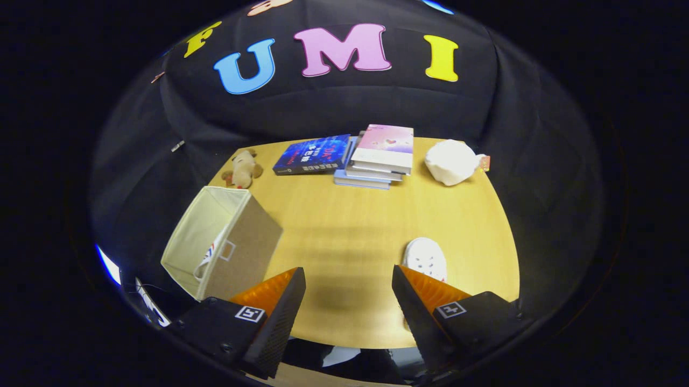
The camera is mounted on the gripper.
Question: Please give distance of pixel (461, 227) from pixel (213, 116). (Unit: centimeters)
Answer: About 126.4 centimeters, straight-line.

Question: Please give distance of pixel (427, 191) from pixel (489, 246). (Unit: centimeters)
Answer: About 25.1 centimeters, straight-line.

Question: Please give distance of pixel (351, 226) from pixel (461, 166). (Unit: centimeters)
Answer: About 34.5 centimeters, straight-line.

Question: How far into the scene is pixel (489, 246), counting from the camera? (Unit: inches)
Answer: Somewhere near 12.4 inches.

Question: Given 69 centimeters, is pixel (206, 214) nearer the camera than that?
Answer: Yes

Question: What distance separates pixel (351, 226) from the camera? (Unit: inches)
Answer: 16.6 inches.

